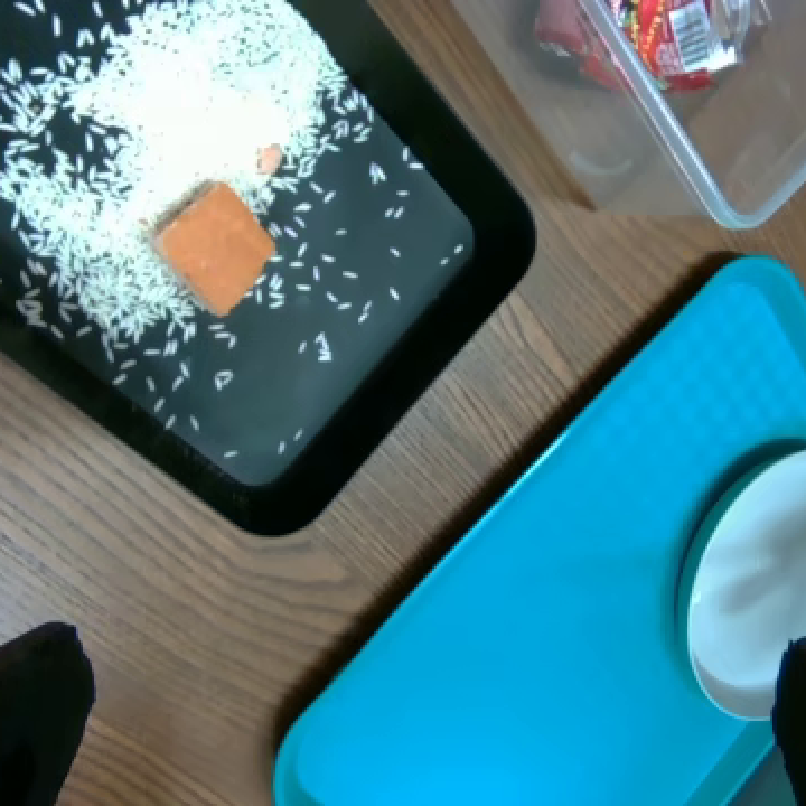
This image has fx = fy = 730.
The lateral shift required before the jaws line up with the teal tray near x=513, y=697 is 46 mm to the right.
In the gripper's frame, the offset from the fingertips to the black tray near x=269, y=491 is 76 mm to the left, 111 mm down and 212 mm forward.
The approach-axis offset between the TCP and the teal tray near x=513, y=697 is 230 mm.
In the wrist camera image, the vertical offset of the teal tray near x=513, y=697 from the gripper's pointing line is 263 mm down.
